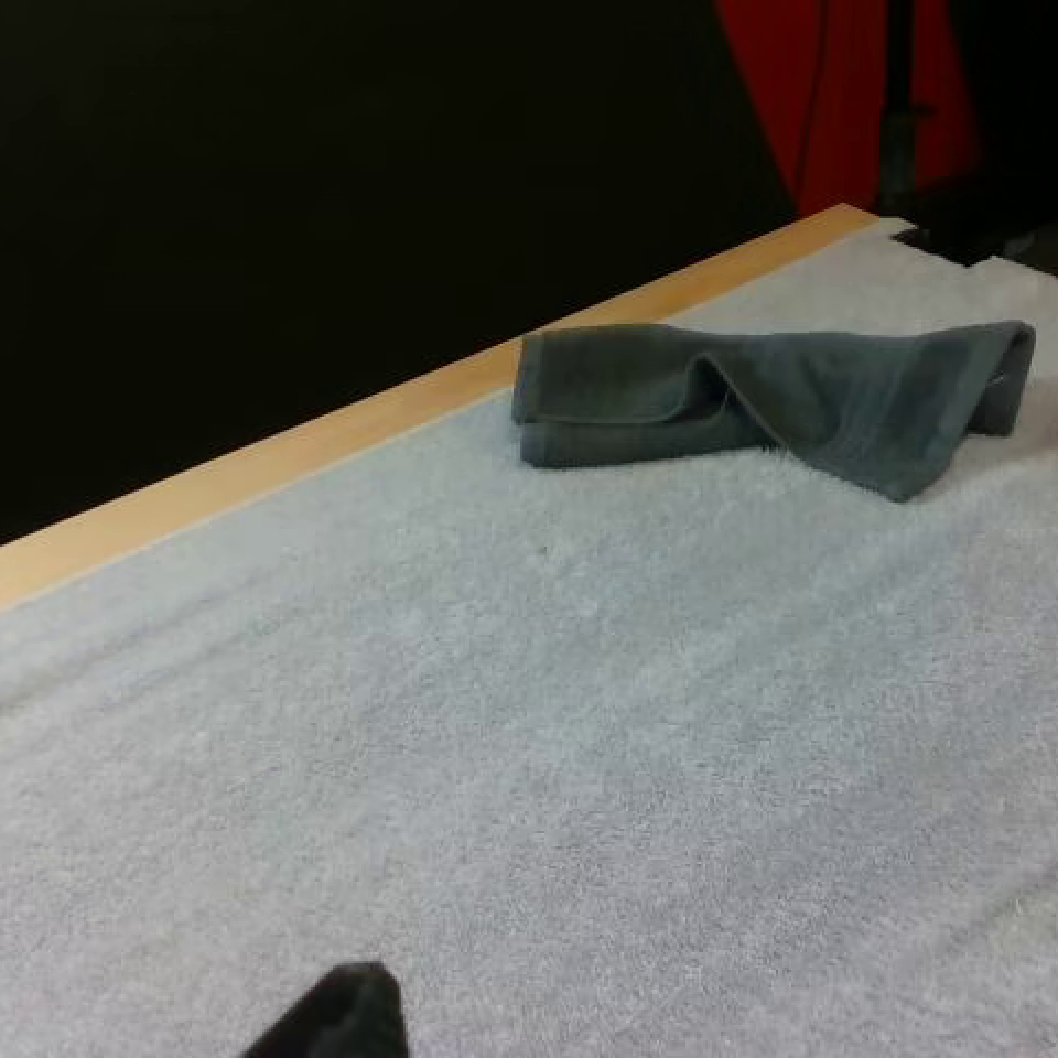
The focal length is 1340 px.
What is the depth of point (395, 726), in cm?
51.6
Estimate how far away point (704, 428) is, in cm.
65.6
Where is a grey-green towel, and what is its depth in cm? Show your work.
Location: (876, 413)
Edges: (512, 413), (1017, 410)
Apparent span = √((1017 − 512)² + (413 − 410)²) = 505 px
Actual span ≈ 24.9 cm
Distance = focal length × actual span / apparent span = 1340 × 24.9 / 505 = 66.1 cm
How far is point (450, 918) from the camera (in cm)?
44.3
